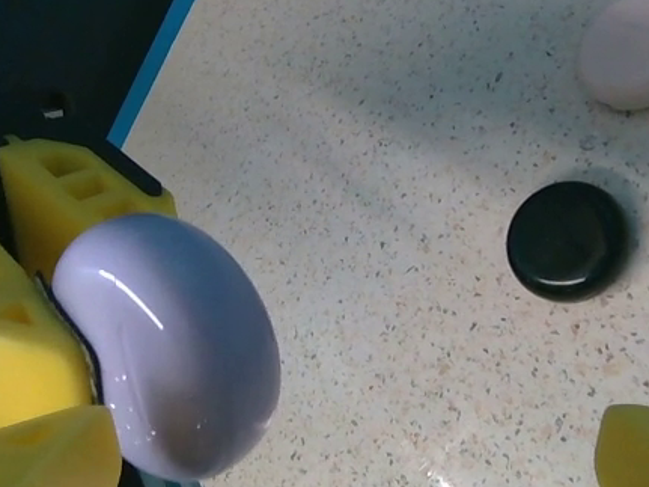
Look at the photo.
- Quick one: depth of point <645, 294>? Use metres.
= 0.218
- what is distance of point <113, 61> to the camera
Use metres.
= 0.644
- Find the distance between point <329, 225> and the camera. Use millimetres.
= 354
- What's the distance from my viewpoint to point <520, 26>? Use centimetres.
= 28.9
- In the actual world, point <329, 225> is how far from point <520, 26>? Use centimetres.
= 15.2
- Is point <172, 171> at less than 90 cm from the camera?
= yes
